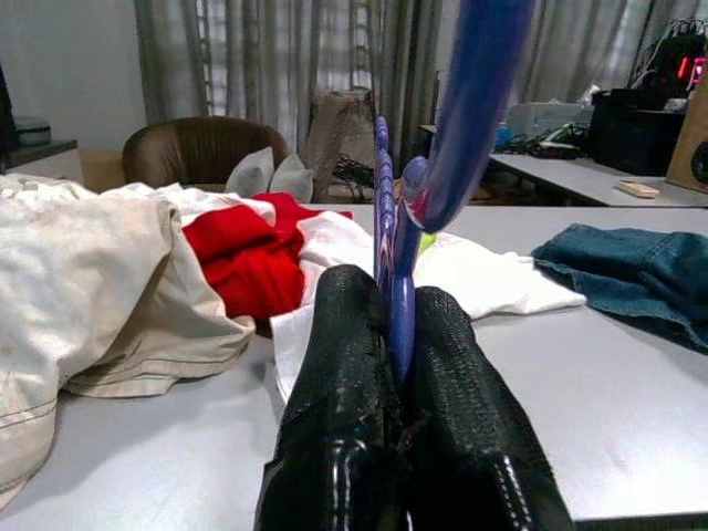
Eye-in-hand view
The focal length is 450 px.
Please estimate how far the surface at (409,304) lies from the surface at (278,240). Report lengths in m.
0.397 m
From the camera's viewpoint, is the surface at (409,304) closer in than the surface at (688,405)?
yes
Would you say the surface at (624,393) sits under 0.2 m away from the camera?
no
